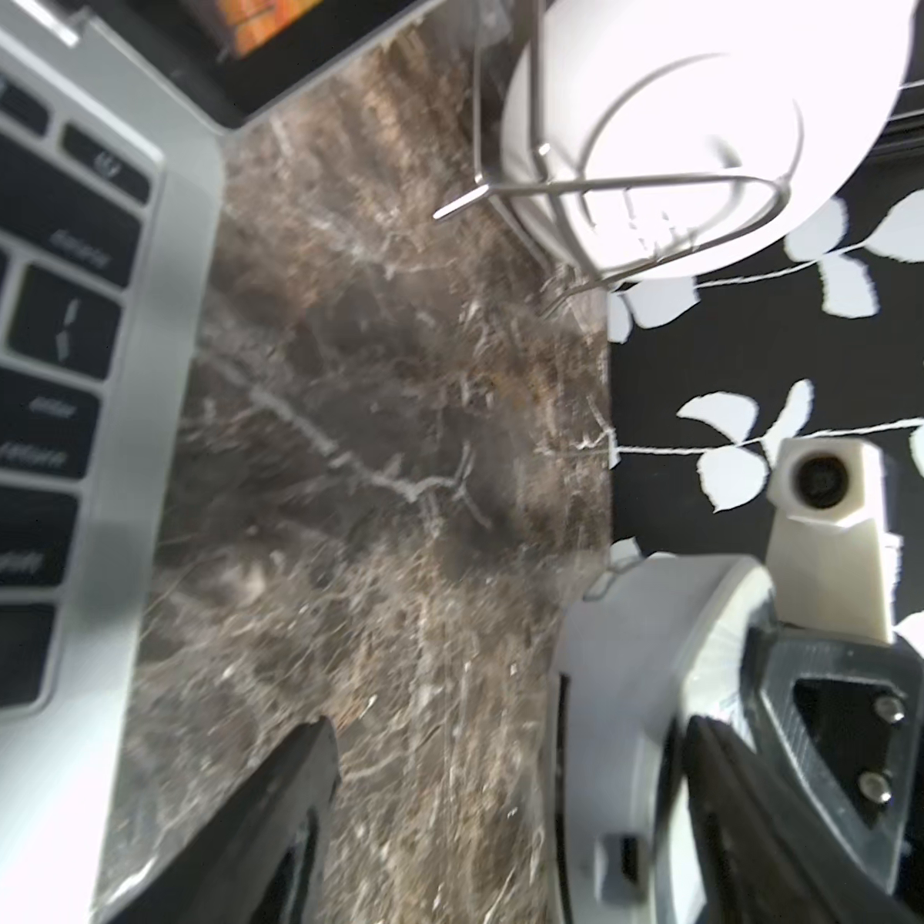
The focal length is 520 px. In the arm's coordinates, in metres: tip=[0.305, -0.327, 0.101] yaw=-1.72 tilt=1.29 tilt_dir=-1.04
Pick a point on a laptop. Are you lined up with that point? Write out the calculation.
Laptop: pixel (5, 168)
Spot straight below the gripper: (175, 698)
Error right in the image: about -0.051 m
Error up in the image: about 0.093 m
Image right, in the arm's axes = (cos(yaw), sin(yaw)) = (cos(-1.72), sin(-1.72)) = (-0.149, -0.989)
Image up, in the arm's axes = (-sin(yaw), cos(yaw)) = (0.989, -0.149)
Move = error right * image right + error up * image up = -0.051 * (-0.149, -0.989) + 0.093 * (0.989, -0.149) = (0.100, 0.037) m
Target = tip + move = (0.305, -0.327) + (0.100, 0.037) = (0.405, -0.290) m
Distance to move = sqrt(0.100^2 + 0.037^2) = 0.107 m
Lined up (within 0.02 m)? 0.107 >= 0.02, so no
